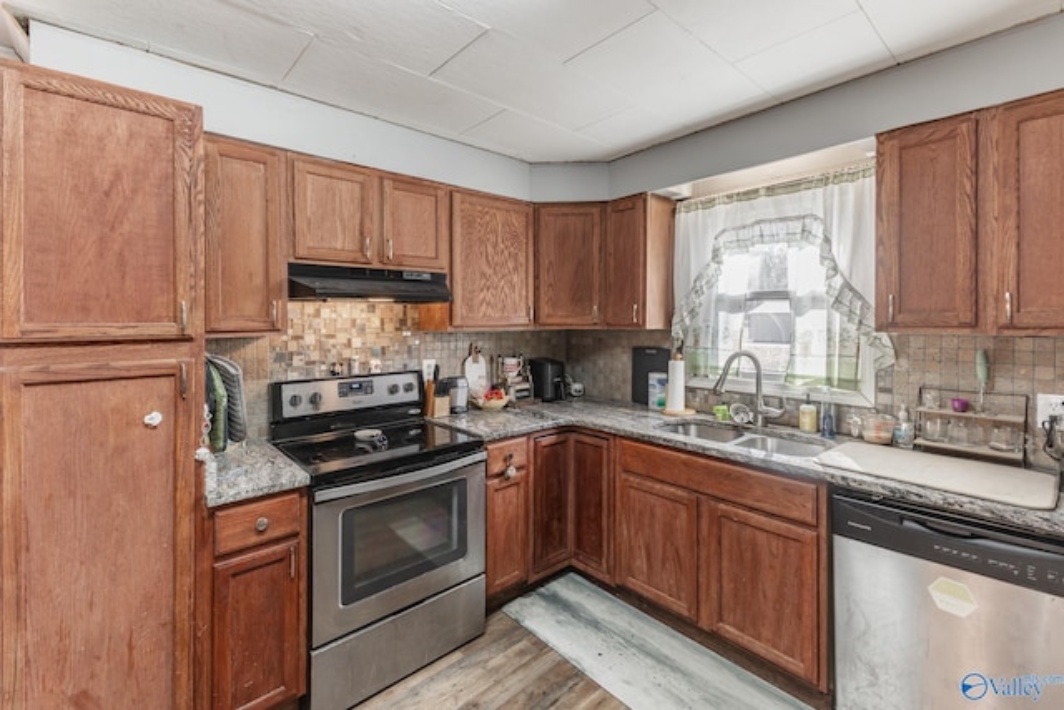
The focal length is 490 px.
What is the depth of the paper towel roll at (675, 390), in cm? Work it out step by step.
Opposite edges: (679, 359), (674, 415)
Real span ≈ 33.0 cm
Span in pixels = √((679 - 674)² + (415 - 359)²) = 56 px
Distance from the camera = focal length × real span / span in pixels = 490 × 33.0 / 56 = 288.8 cm
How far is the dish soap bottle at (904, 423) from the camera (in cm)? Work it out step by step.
Opposite edges: (907, 405), (901, 447)
Real span ≈ 18.8 cm
Span in pixels = √((907 - 901)² + (447 - 405)²) = 42 px
Distance from the camera = focal length × real span / span in pixels = 490 × 18.8 / 42 = 219.3 cm
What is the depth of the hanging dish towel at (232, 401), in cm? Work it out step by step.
Opposite edges: (222, 355), (230, 442)
Real span ≈ 37.1 cm
Span in pixels = √((230 - 222)² + (442 - 355)²) = 87 px
Distance from the camera = focal length × real span / span in pixels = 490 × 37.1 / 87 = 209.0 cm
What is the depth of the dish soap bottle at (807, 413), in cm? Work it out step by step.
Opposite edges: (808, 392), (808, 433)
Real span ≈ 20.5 cm
Span in pixels = 433 - 392 = 41 px
Distance from the camera = focal length × real span / span in pixels = 490 × 20.5 / 41 = 245.0 cm
